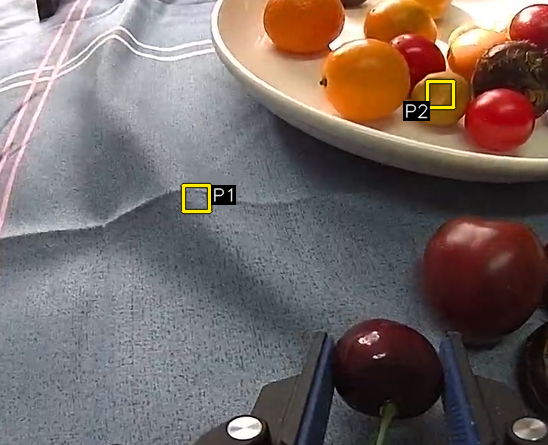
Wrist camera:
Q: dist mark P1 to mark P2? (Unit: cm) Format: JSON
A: {"value_cm": 11.3}
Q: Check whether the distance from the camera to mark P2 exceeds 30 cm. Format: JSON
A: {"value": false}
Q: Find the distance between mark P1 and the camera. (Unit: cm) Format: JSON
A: {"value_cm": 16.3}
